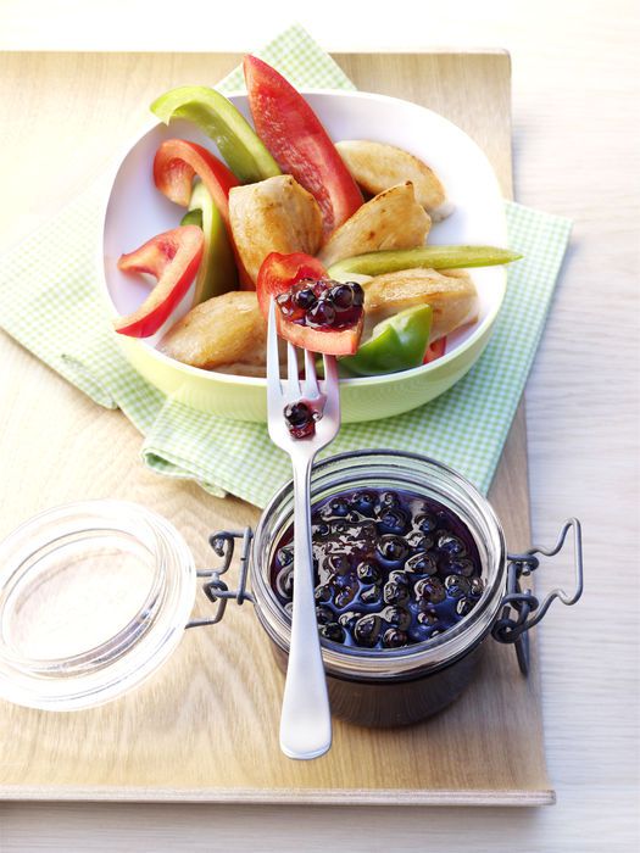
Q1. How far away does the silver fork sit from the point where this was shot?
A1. 55.9 centimetres

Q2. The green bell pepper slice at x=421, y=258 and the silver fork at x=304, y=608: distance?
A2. 20.7 centimetres

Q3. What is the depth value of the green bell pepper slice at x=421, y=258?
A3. 70.6 centimetres

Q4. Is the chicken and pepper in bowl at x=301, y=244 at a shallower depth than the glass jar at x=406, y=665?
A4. no

